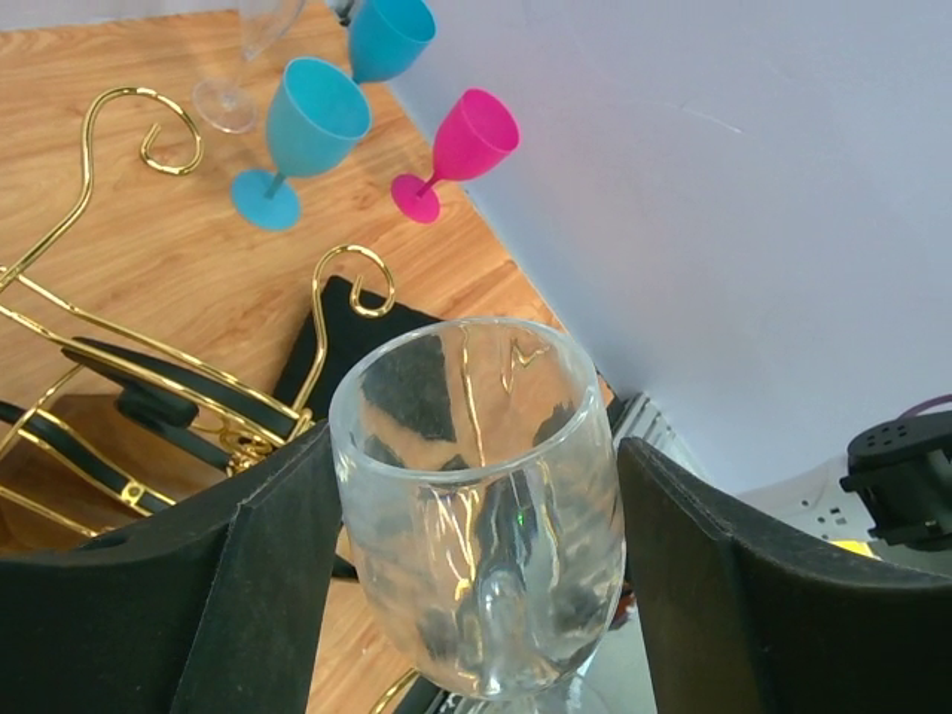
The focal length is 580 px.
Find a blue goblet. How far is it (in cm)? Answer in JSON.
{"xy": [322, 89], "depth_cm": 54.5}
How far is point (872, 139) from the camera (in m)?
0.608
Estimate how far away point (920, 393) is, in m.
0.709
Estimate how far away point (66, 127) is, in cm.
52.7
